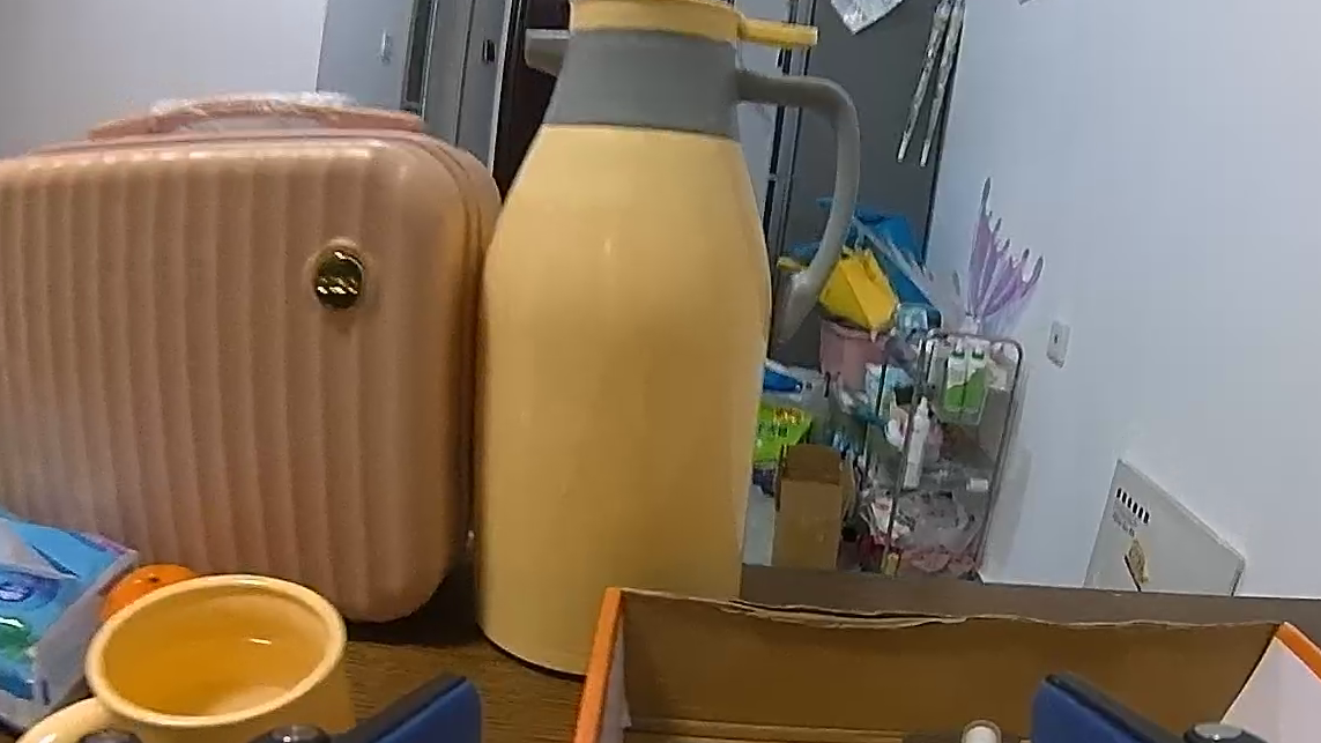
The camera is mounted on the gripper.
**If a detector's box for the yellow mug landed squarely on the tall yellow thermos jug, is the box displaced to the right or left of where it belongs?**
right

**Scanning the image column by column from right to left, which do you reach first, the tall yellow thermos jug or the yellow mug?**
the tall yellow thermos jug

